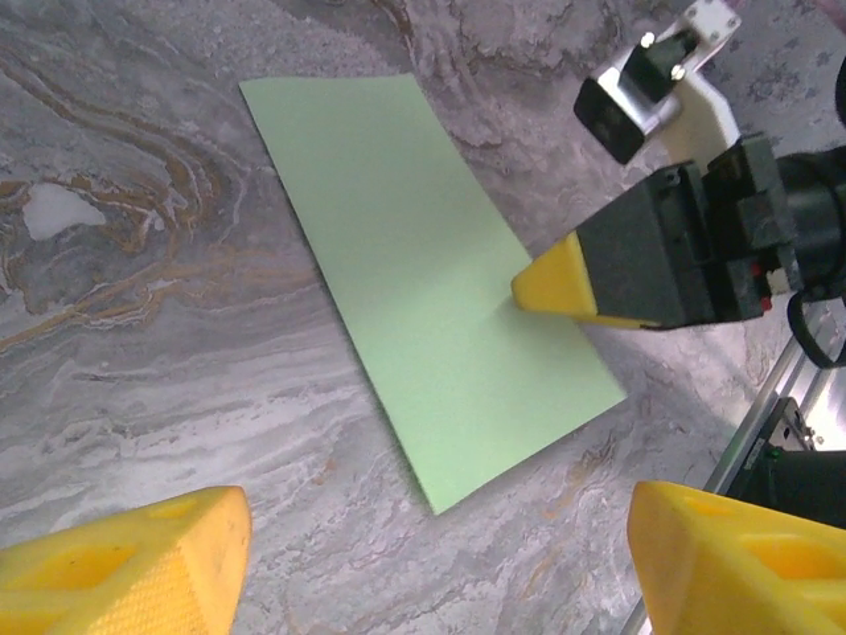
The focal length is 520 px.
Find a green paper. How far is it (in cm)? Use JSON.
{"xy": [480, 380], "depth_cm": 25.8}
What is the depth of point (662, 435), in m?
0.343
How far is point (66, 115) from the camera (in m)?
0.173
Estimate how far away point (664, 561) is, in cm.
8.1
